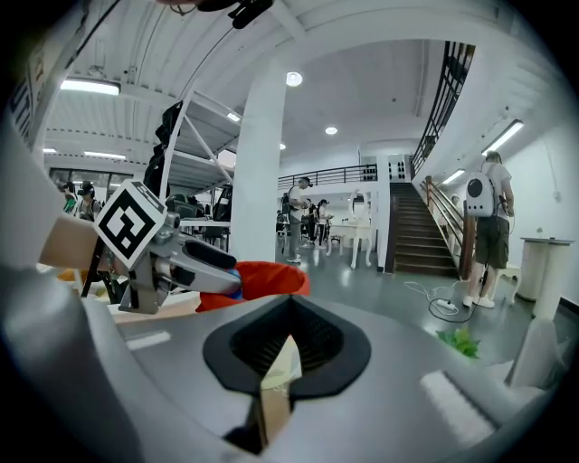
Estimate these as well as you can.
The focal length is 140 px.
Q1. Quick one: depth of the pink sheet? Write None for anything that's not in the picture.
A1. None

Q2. is the red container further away than 0.2 m from cam
Write 1 for yes and 0 for no. Write None for anything that's not in the picture.
A2. 1

Q3. Estimate the distance that separates the spot at pixel [244, 258] and the spot at pixel [386, 175].
A3. 2.55 m

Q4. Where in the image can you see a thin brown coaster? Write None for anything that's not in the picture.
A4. None

